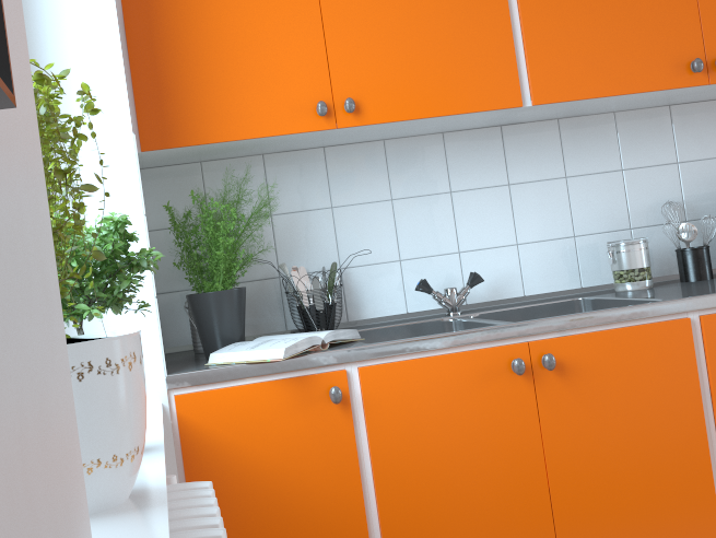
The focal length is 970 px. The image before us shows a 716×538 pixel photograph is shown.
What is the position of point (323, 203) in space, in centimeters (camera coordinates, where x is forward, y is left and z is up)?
(291, 11, 20)

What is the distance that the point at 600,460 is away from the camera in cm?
236

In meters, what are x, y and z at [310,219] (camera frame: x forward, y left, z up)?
(2.90, 0.14, 0.15)

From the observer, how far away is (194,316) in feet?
7.88

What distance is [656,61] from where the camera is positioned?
2750 mm

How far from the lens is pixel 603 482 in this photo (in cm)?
236

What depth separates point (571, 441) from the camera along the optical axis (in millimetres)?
2345

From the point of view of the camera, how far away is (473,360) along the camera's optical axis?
230cm

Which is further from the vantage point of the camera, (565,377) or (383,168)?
(383,168)

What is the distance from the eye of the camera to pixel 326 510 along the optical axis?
2221mm

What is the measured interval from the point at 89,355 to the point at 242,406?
1.09 metres

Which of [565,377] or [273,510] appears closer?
[273,510]

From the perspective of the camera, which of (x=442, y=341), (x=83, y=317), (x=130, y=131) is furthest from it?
(x=442, y=341)

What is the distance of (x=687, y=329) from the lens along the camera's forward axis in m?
2.41

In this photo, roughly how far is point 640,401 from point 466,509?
494mm

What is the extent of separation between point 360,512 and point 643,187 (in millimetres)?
1497

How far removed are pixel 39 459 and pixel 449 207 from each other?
2.45 meters

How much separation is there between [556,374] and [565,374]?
0.02m

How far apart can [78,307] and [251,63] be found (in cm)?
123

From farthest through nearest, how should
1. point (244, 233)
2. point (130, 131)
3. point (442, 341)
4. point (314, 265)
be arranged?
point (314, 265)
point (244, 233)
point (442, 341)
point (130, 131)

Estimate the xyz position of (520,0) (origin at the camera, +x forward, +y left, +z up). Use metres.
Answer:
(2.67, -0.44, 0.73)

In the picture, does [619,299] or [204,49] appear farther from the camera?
[619,299]

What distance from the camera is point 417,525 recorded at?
2265 mm
